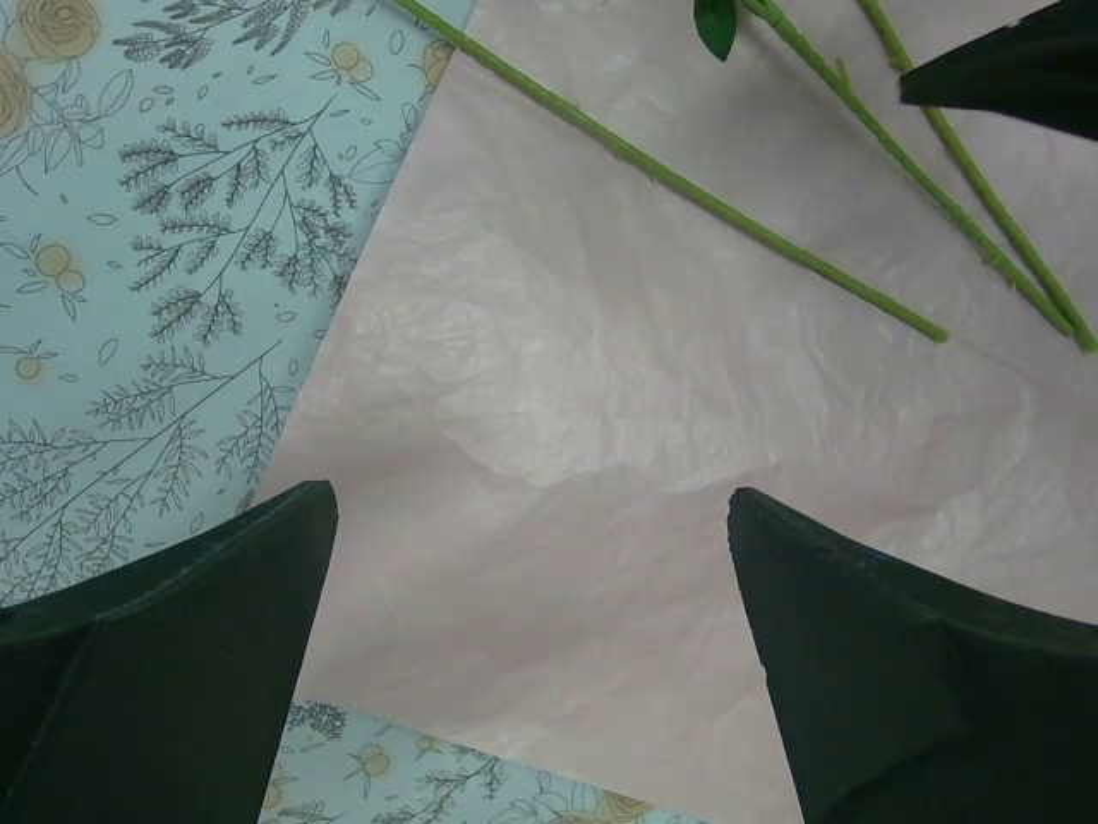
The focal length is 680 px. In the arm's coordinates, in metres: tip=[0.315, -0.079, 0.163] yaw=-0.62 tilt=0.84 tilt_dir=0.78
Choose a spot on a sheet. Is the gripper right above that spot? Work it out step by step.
Sheet: pixel (561, 361)
Going straight down, the gripper lands at: (469, 443)
Error right in the picture ~ 0.040 m
Error up in the picture ~ 0.035 m
Picture right, in the arm's axes = (cos(yaw), sin(yaw)) = (cos(-0.62), sin(-0.62)) = (0.814, -0.581)
Picture up, in the arm's axes = (-sin(yaw), cos(yaw)) = (0.581, 0.814)
Move = error right * picture right + error up * picture up = 0.040 * (0.814, -0.581) + 0.035 * (0.581, 0.814) = (0.053, 0.005) m
Goal = tip + move = (0.315, -0.079) + (0.053, 0.005) = (0.368, -0.074) m
Distance to move = sqrt(0.053**2 + 0.005**2) = 0.053 m
Lined up (within 0.02 m)? 0.053 >= 0.02, so no
